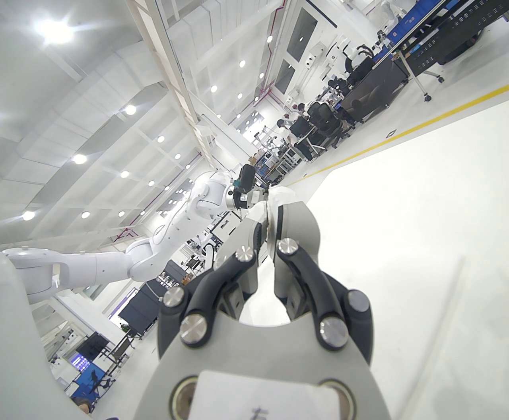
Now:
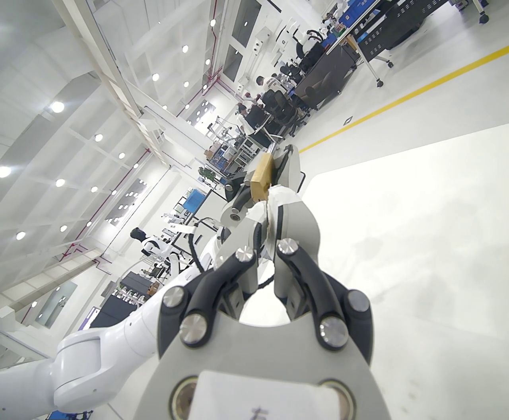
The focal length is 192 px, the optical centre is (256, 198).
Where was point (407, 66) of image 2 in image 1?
[458, 81]
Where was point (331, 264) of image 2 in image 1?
[323, 226]
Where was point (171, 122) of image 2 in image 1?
[222, 129]
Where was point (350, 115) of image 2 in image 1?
[394, 128]
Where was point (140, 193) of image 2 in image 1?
[188, 192]
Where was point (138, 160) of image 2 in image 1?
[190, 161]
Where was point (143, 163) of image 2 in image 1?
[194, 165]
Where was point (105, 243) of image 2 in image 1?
[153, 232]
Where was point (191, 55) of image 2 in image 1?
[247, 69]
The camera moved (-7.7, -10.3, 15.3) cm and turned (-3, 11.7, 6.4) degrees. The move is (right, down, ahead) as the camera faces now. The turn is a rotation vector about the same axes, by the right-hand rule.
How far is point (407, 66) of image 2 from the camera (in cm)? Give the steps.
Same point in image 1: (458, 81)
Lens distortion: too large to triangulate
Depth: about 198.3 cm
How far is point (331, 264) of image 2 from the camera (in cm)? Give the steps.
Same point in image 1: (323, 226)
Lens distortion: small
Corrected for the turn = (323, 226) rotated by (3, -11.7, -6.4) degrees = (283, 210)
Shift in y = 210 - 264 = -54 px
Pixels from centre = 210 - 198 = 12 px
Depth = (focal length * move down - pixels from centre * move ahead) / shift = (192 * (-10.3) - 12 * 15.3) / (-54) = (-1977.6 - 183.6) / (-54) = -2161.2 / (-54) = 40.0 cm
